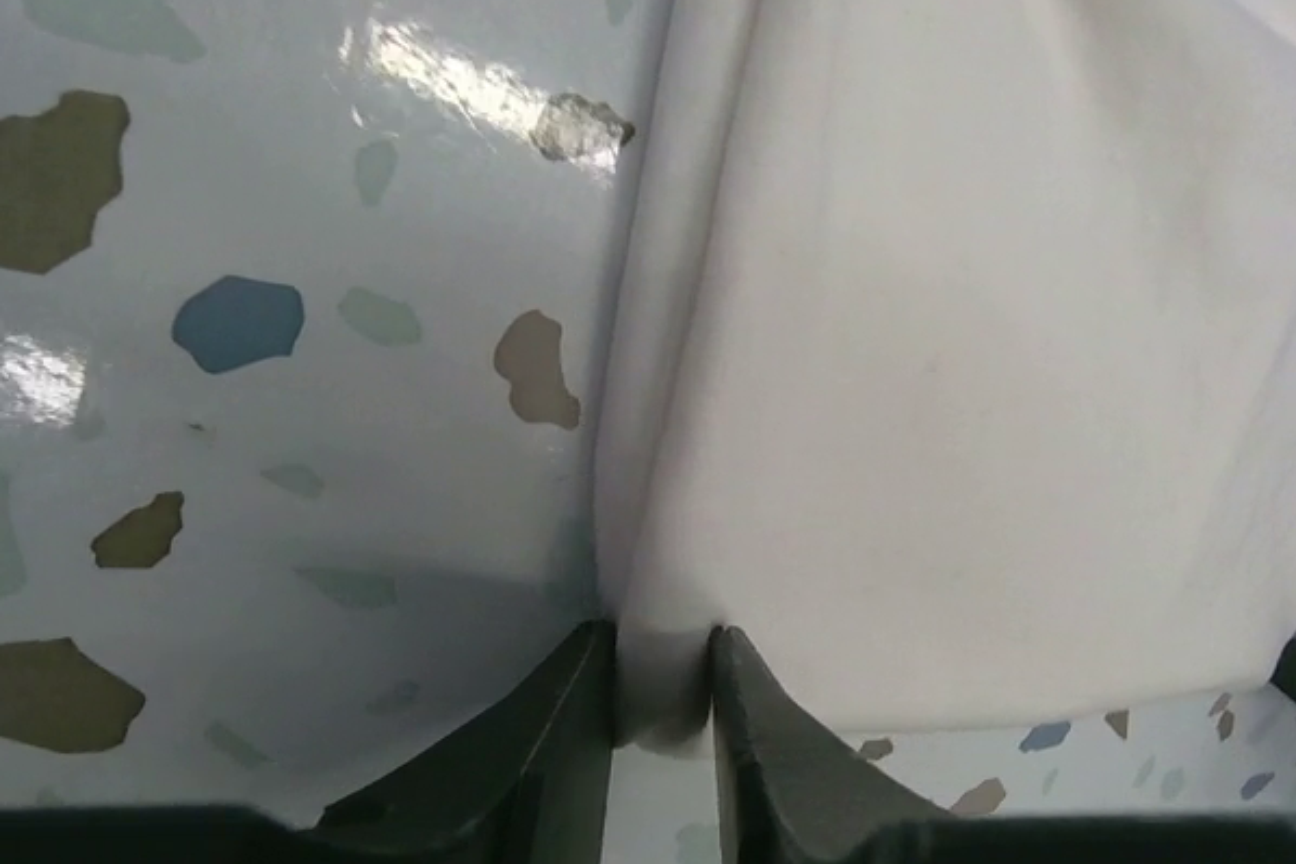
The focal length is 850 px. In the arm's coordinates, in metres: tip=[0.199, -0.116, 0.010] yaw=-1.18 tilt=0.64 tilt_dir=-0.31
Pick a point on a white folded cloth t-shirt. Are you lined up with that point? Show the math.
White folded cloth t-shirt: pixel (976, 364)
Going straight down, the gripper lands at: (660, 639)
Error right in the picture ~ 0.068 m
Error up in the picture ~ 0.042 m
Picture right, in the arm's axes = (cos(yaw), sin(yaw)) = (cos(-1.18), sin(-1.18)) = (0.381, -0.925)
Picture up, in the arm's axes = (-sin(yaw), cos(yaw)) = (0.925, 0.381)
Move = error right * picture right + error up * picture up = 0.068 * (0.381, -0.925) + 0.042 * (0.925, 0.381) = (0.065, -0.047) m
Goal = tip + move = (0.199, -0.116) + (0.065, -0.047) = (0.264, -0.163) m
Distance to move = sqrt(0.065**2 + (-0.047)**2) = 0.080 m
Lined up (within 0.02 m)? 0.080 >= 0.02, so no
